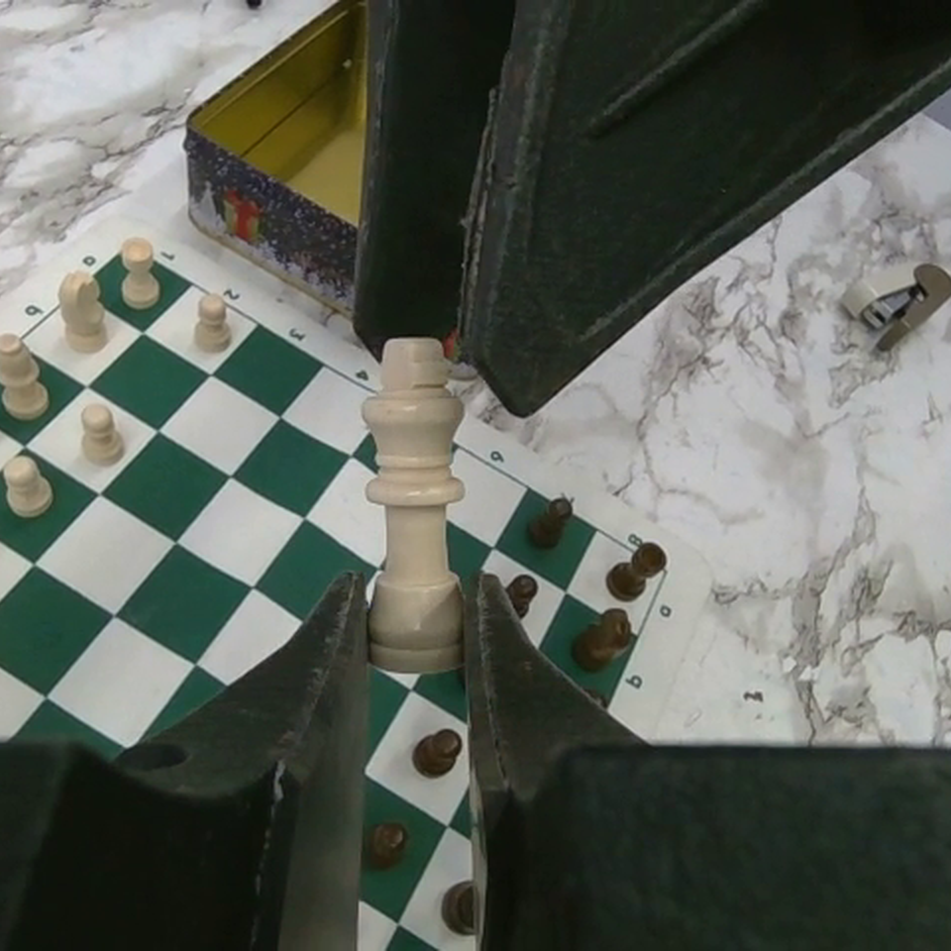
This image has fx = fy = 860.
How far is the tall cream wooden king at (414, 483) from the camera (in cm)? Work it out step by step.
Physical size ≈ 5.5 cm
Endpoints: (411, 337), (419, 672)
Apparent size = √((419 − 411)² + (672 − 337)²) = 335 px
Distance from the camera = focal length × physical size ÷ apparent size = 860 × 5.5 ÷ 335 = 14.1 cm
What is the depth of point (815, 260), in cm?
53.3
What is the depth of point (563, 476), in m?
0.405
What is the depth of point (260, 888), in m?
0.057
